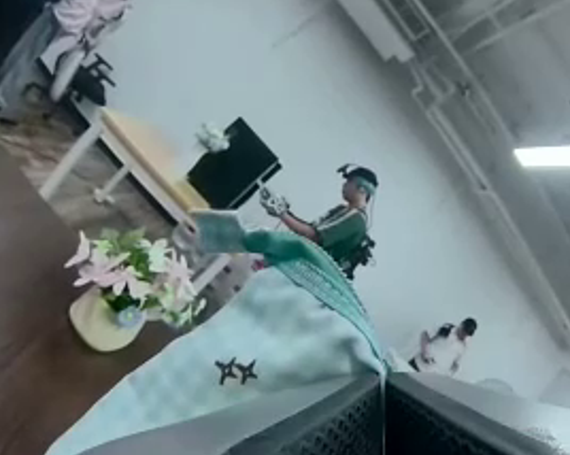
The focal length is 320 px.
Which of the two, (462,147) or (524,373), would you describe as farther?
(524,373)

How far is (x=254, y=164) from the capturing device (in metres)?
1.948

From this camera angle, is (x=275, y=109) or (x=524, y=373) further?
(x=524, y=373)

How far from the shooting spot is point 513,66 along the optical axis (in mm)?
2446

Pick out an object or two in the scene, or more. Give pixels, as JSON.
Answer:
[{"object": "pouch fabric", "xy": [243, 360]}]

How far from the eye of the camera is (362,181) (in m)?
2.105

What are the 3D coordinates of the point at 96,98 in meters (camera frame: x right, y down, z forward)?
(-1.807, -1.159, 2.862)

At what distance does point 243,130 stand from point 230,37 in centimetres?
193.4

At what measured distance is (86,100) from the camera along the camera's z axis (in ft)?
10.463

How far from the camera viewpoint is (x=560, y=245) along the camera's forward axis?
3.468 metres

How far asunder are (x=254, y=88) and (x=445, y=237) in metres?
2.809

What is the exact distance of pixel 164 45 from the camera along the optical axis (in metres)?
3.158

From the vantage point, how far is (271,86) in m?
3.277

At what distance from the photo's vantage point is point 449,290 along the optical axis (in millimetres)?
3713

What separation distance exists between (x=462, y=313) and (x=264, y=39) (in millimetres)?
4146

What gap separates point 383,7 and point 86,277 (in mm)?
3194

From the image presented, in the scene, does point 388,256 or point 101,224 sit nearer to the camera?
point 101,224

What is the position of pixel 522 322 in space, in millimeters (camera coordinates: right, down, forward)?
(3467, 1500, 3883)
